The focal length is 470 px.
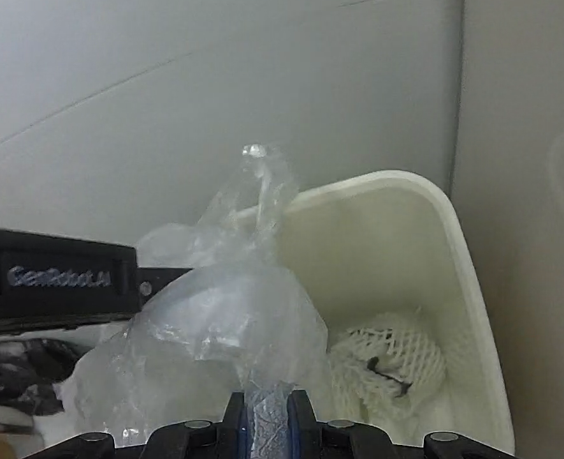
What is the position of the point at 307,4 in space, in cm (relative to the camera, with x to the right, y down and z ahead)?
(1.3, -11.1, 21.7)

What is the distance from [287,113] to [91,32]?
0.422 ft

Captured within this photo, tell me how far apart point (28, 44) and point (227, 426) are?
0.20 meters

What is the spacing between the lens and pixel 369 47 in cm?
24.8

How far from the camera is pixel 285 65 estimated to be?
0.25m

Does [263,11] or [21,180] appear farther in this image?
[21,180]

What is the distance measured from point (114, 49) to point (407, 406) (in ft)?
1.13

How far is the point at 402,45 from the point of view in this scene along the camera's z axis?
0.25 m

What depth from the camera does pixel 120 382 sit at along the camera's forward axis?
13.6cm

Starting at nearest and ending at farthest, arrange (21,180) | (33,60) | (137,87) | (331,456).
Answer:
1. (331,456)
2. (33,60)
3. (137,87)
4. (21,180)

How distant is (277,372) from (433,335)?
0.928ft

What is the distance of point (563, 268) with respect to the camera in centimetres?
21.1

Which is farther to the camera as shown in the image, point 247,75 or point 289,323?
point 247,75

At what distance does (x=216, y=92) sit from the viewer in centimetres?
26.1

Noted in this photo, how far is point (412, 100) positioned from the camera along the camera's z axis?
29.4 centimetres

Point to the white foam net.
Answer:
(388, 365)

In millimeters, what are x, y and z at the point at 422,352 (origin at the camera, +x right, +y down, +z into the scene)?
(119, 102, 383)

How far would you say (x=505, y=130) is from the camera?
248 millimetres
